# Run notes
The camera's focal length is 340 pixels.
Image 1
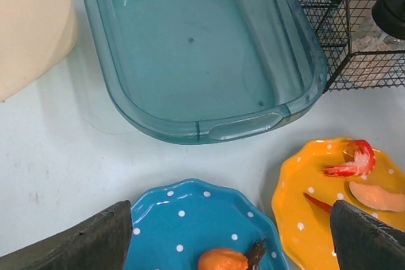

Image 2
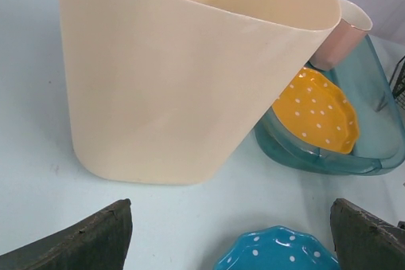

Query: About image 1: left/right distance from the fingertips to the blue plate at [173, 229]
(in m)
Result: 0.064 left
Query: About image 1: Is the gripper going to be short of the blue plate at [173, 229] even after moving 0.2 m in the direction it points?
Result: no
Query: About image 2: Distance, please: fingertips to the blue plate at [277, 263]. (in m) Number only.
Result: 0.294
